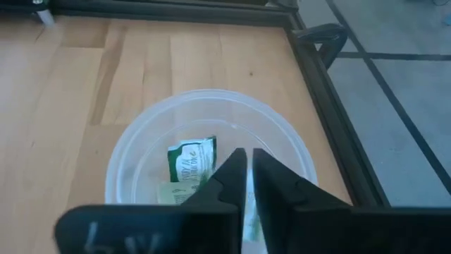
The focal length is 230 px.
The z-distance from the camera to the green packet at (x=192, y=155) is 0.172 metres.
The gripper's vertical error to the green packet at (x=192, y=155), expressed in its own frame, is 0.025 metres down.
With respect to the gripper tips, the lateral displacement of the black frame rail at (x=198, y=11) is 0.048 metres left.
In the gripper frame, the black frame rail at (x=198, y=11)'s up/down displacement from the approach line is 0.093 metres up.
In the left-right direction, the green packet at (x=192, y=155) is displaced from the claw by 0.036 metres left.
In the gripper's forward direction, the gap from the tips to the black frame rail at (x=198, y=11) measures 0.250 metres.
